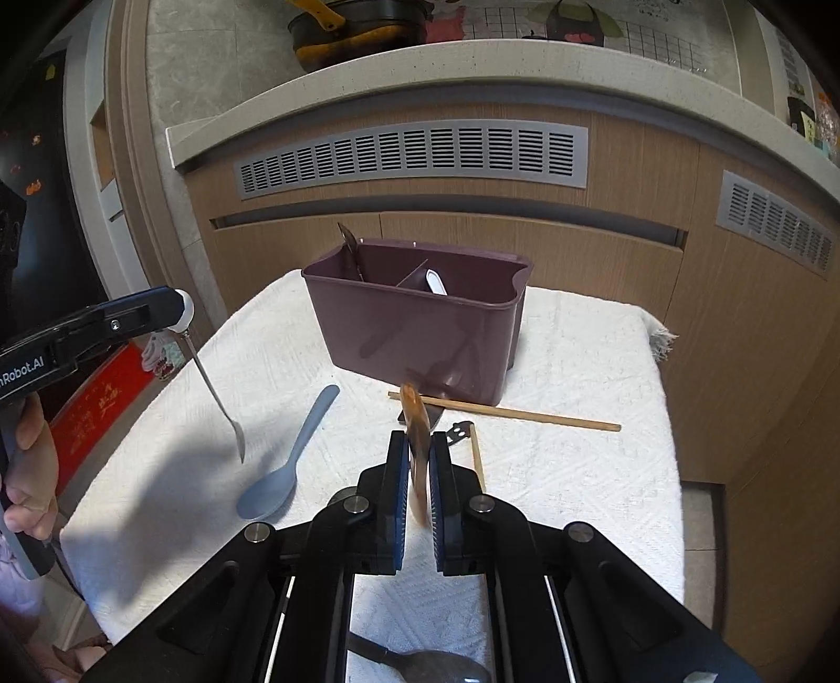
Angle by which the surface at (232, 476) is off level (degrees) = 0
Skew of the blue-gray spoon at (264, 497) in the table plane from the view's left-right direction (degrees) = 69
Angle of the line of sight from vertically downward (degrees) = 53
